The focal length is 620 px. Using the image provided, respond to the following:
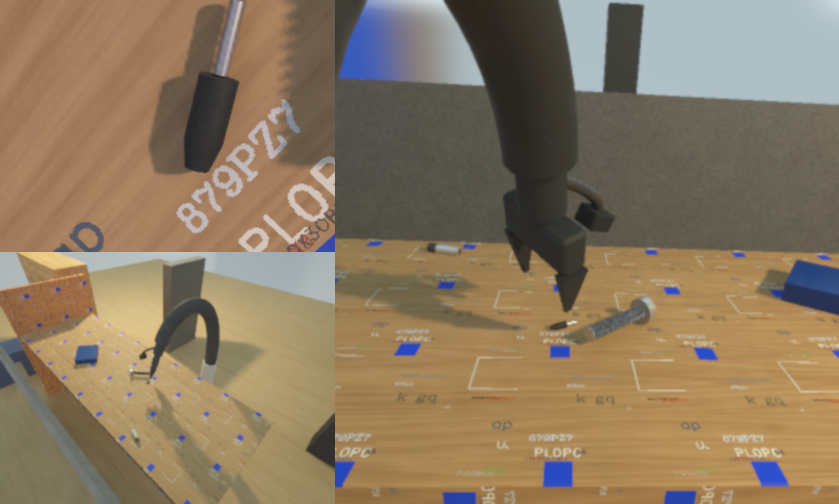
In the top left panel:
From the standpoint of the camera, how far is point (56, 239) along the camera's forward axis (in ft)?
0.554

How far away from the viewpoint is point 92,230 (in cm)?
16.6

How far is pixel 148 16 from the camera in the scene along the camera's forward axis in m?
0.153

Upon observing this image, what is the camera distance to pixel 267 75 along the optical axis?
0.485 feet

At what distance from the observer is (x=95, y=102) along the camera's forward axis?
0.524ft

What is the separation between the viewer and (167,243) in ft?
0.527

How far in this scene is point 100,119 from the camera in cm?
16.0

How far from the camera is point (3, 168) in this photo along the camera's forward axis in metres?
0.170
